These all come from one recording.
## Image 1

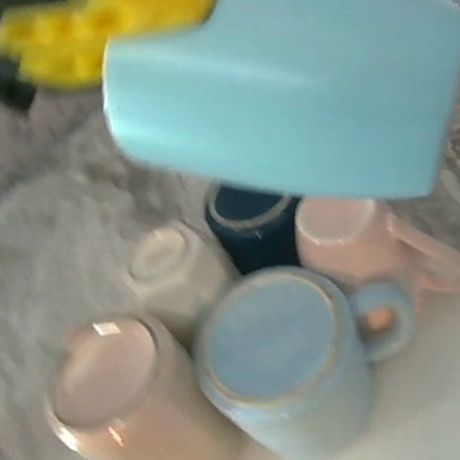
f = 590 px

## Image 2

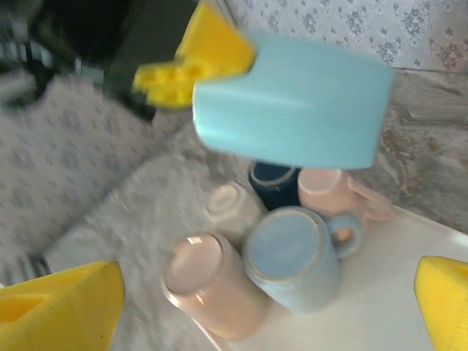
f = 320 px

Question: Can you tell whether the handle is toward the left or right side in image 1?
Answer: Right

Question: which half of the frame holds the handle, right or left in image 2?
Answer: Right

